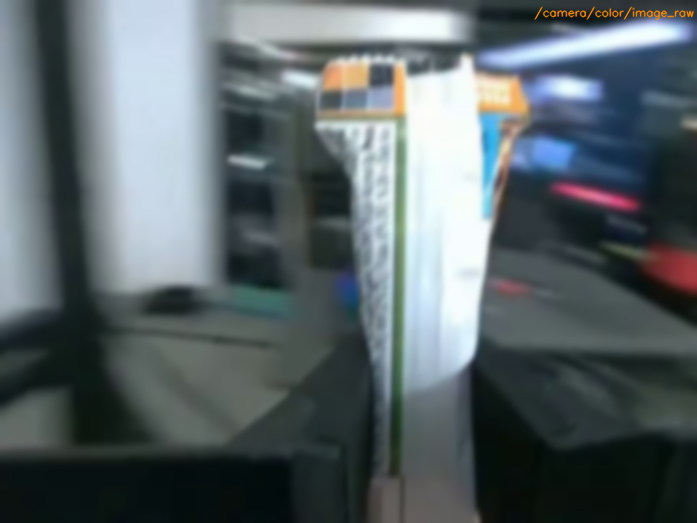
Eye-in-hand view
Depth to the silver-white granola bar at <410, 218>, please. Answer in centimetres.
9.6 cm
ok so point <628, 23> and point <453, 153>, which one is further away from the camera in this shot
point <628, 23>
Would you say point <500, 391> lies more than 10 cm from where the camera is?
no
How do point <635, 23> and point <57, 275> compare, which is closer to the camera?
point <57, 275>
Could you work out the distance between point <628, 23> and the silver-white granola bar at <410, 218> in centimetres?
291.3 cm
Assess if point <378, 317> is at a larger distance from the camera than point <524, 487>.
yes
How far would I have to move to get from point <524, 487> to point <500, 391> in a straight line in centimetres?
1.4 cm
